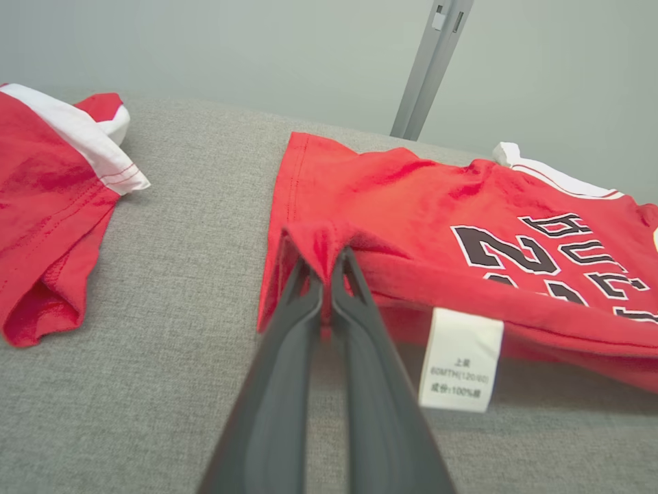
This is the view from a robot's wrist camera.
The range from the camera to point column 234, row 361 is 163 mm.
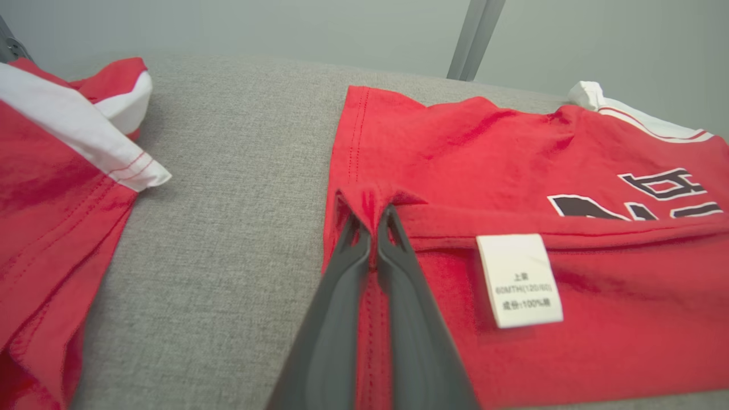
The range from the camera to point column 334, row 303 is 65 mm.
